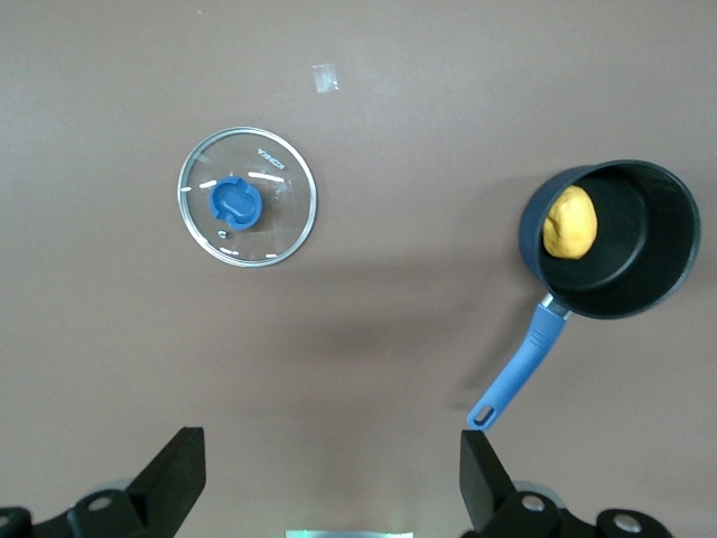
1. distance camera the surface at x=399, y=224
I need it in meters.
I'd say 0.538 m.
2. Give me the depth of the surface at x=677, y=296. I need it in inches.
Roughly 21.4 in from the viewpoint.
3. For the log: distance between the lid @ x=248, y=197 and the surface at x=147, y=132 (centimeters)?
Around 16.1 cm.
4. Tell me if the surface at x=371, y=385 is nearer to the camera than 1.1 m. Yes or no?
Yes
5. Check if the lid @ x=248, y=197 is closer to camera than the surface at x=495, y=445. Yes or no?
Yes
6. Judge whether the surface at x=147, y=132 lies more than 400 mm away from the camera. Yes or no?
Yes
